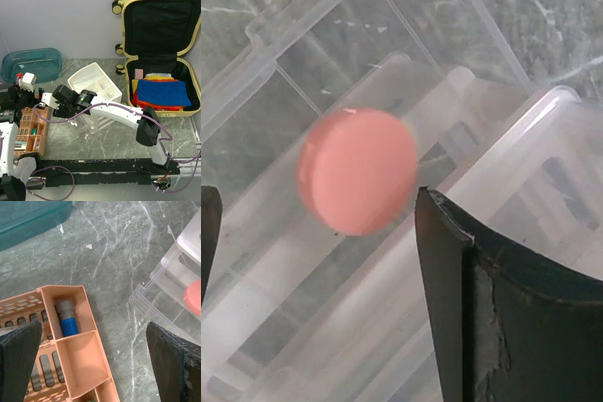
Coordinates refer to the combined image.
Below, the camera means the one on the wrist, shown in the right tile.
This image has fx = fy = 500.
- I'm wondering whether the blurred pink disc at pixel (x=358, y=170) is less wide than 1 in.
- no
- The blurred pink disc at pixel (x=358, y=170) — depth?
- approximately 21.1 cm
